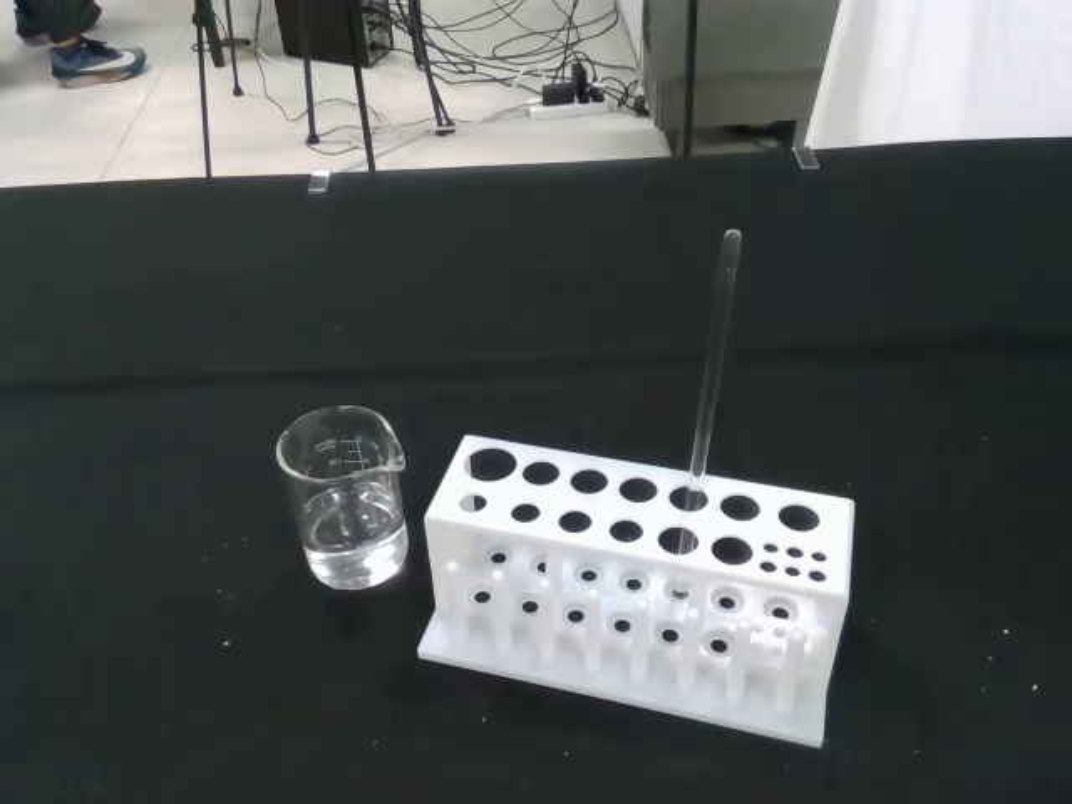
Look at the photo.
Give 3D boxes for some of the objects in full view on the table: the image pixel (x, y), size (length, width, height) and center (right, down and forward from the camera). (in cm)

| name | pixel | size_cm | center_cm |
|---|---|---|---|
| white test tube rack | [577, 573] | [22.5, 9.9, 8.9] | [5.4, 10.3, 58.1] |
| glass beaker | [340, 466] | [7.0, 6.7, 9.8] | [-11.5, 6.1, 63.1] |

